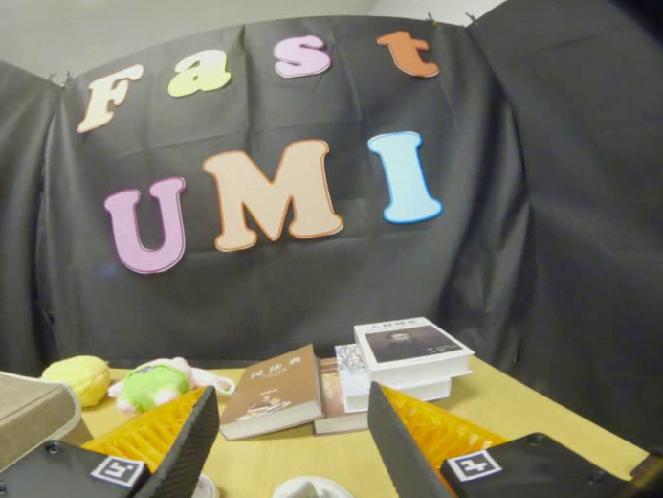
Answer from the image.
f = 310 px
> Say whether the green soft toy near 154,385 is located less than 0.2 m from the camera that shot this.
no
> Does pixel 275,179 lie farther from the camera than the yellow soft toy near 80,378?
yes
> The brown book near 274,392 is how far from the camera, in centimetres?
47 cm
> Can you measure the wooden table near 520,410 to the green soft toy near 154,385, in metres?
0.65 m
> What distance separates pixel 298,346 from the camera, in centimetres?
87 cm
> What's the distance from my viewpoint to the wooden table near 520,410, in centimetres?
40 cm
